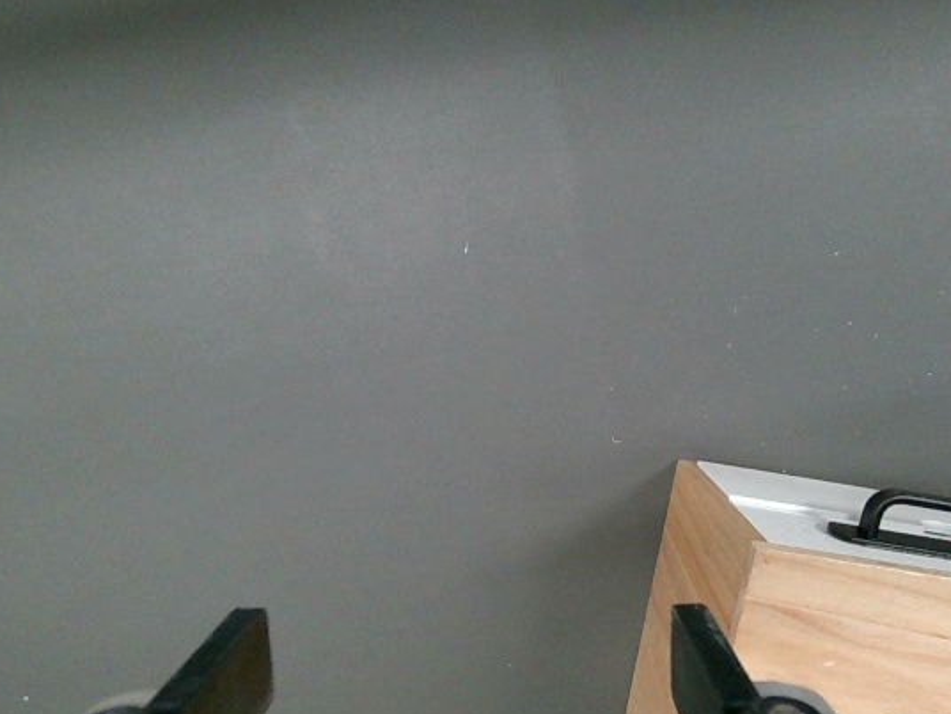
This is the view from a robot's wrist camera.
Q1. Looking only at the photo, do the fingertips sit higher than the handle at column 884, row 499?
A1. no

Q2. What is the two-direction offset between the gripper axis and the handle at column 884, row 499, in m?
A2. right 0.246 m, then down 0.031 m

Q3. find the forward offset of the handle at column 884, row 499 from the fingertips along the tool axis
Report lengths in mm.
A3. 273 mm

